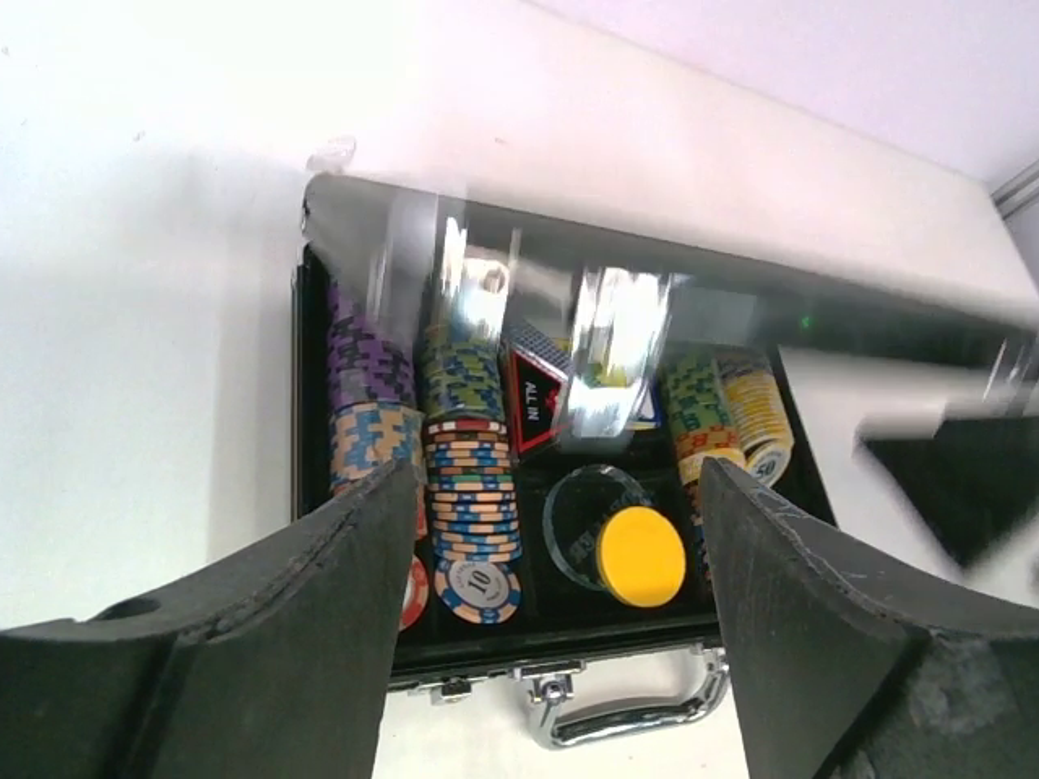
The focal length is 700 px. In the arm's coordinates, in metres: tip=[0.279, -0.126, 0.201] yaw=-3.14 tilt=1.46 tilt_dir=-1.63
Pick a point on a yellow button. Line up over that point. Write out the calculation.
Yellow button: pixel (640, 552)
Where the gripper would land: (355, 651)
Error right in the image ≈ 0.125 m
Error up in the image ≈ 0.053 m
Image right, in the arm's axes = (cos(yaw), sin(yaw)) = (cos(-3.14), sin(-3.14)) = (-1.000, -0.002)
Image up, in the arm's axes = (-sin(yaw), cos(yaw)) = (0.002, -1.000)
Move = error right × image right + error up × image up = 0.125 × (-1.000, -0.002) + 0.053 × (0.002, -1.000) = (-0.125, -0.053) m
New position = tip + move = (0.279, -0.126) + (-0.125, -0.053) = (0.154, -0.179) m
Distance to move = √((-0.125)² + (-0.053)²) = 0.136 m
Already lined up (within 0.02 m)? 0.136 ≥ 0.02, so no
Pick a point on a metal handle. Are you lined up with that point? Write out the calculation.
Metal handle: pixel (611, 721)
Where the gripper would land: (355, 651)
Error right in the image ≈ 0.120 m
Error up in the image ≈ -0.021 m
Image right, in the arm's axes = (cos(yaw), sin(yaw)) = (cos(-3.14), sin(-3.14)) = (-1.000, -0.002)
Image up, in the arm's axes = (-sin(yaw), cos(yaw)) = (0.002, -1.000)
Move = error right × image right + error up × image up = 0.120 × (-1.000, -0.002) + (-0.021) × (0.002, -1.000) = (-0.120, 0.021) m
New position = tip + move = (0.279, -0.126) + (-0.120, 0.021) = (0.159, -0.105) m
Distance to move = √((-0.120)² + 0.021²) = 0.122 m
Lined up (within 0.02 m)? 0.122 ≥ 0.02, so no
